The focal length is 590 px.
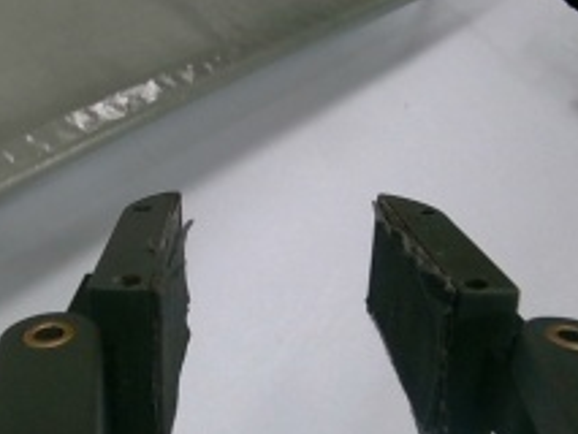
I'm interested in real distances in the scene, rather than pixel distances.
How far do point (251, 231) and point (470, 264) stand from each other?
206 mm

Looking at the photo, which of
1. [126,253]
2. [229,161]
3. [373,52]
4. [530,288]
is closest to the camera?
[126,253]

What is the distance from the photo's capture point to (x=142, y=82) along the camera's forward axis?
31.3 cm

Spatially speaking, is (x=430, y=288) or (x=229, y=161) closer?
(x=430, y=288)

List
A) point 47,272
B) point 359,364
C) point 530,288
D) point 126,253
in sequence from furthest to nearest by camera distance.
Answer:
1. point 530,288
2. point 359,364
3. point 47,272
4. point 126,253

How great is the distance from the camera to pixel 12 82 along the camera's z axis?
0.916 feet

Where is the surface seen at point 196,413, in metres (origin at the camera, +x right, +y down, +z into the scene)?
(-0.037, 0.078, 0.227)

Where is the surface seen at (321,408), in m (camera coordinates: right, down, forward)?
(0.014, 0.082, 0.250)

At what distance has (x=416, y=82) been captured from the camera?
41.4cm

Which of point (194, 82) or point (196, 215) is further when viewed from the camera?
point (194, 82)

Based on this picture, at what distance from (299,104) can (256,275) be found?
125 millimetres

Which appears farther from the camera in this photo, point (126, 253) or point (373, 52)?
point (373, 52)

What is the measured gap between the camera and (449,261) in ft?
0.286

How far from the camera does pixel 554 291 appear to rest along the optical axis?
351 millimetres

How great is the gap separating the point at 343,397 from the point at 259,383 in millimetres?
39

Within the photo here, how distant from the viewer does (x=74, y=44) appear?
30.9cm

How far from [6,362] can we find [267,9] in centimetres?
35.8

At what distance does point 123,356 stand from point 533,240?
0.337m

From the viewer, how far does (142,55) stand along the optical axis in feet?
1.063

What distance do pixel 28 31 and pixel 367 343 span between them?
0.234 m

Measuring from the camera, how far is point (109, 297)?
0.076 m

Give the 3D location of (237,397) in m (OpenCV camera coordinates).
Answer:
(-0.021, 0.074, 0.237)

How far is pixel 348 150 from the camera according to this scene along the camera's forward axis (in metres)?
0.349
